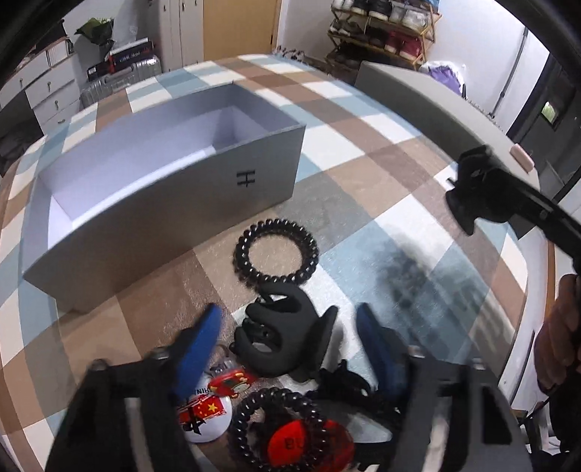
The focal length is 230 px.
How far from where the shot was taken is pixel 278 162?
0.449ft

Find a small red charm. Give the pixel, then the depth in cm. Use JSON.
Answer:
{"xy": [231, 383], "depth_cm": 9.0}

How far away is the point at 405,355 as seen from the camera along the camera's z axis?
0.069m

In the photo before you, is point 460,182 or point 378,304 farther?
point 378,304

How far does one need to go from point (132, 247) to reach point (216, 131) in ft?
0.446

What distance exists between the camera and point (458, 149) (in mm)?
277

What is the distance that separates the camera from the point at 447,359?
0.121 m

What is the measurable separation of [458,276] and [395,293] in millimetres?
76

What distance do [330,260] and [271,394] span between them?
3.67 inches

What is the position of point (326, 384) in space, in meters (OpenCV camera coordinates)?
(0.019, 0.079, 0.104)

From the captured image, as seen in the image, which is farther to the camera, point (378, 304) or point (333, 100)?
point (333, 100)

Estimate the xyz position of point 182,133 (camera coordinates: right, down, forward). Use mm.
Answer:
(-92, -90, 169)

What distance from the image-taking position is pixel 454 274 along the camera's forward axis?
0.162m

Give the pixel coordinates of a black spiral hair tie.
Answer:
(276,255)

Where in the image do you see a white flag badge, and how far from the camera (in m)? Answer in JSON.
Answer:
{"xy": [203, 413], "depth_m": 0.086}

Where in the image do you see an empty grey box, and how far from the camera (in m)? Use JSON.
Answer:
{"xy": [168, 203], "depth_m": 0.103}

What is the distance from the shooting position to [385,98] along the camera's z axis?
1.129 feet

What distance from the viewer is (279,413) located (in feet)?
0.308

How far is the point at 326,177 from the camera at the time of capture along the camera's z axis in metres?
0.198

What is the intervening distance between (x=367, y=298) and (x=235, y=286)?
0.278 feet

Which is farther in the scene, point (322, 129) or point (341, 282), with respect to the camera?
point (322, 129)
